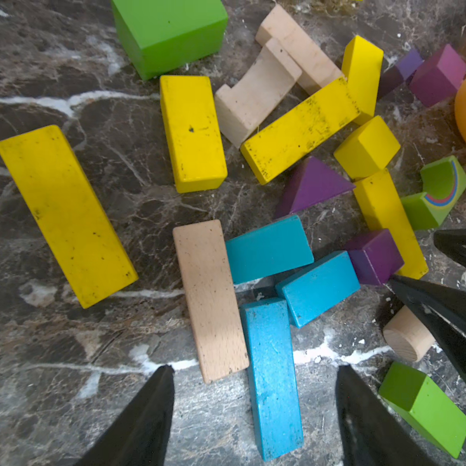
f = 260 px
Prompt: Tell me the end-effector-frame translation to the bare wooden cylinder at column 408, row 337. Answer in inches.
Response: Right 4.5 in; down 2.5 in; forward 3.0 in.

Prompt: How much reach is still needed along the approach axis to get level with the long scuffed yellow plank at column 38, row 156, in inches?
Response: 3.0 in.

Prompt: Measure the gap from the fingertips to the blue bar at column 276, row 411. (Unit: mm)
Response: 91 mm.

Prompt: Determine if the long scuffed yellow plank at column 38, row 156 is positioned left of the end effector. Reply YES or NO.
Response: YES.

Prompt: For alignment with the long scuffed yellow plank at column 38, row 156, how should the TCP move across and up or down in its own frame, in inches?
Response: Left 4.4 in; up 2.4 in.

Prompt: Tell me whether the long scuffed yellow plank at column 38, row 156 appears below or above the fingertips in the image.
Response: Above.

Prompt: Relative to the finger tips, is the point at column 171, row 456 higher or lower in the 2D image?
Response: Lower.

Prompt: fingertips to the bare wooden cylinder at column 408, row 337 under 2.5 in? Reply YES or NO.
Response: NO.

